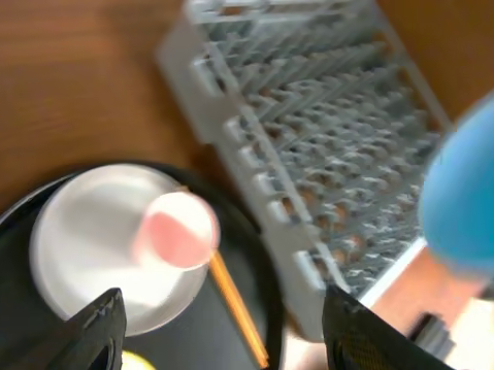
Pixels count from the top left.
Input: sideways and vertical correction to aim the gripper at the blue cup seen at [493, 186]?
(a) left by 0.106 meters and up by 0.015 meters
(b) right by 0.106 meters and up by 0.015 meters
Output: b
